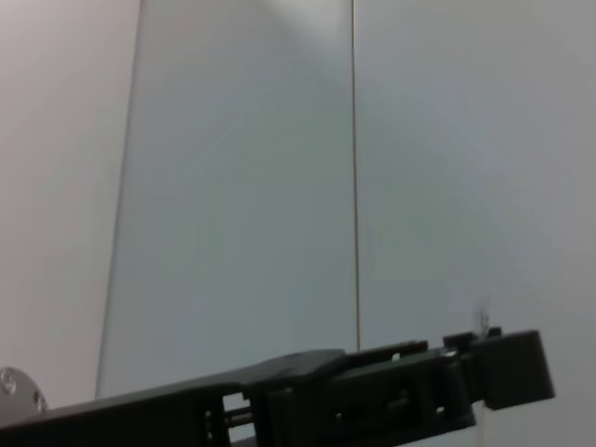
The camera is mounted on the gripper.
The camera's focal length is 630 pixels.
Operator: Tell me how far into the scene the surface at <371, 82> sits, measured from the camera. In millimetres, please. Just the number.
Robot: 667
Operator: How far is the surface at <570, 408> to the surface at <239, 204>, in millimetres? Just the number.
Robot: 414
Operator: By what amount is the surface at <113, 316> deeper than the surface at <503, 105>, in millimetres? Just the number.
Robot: 251
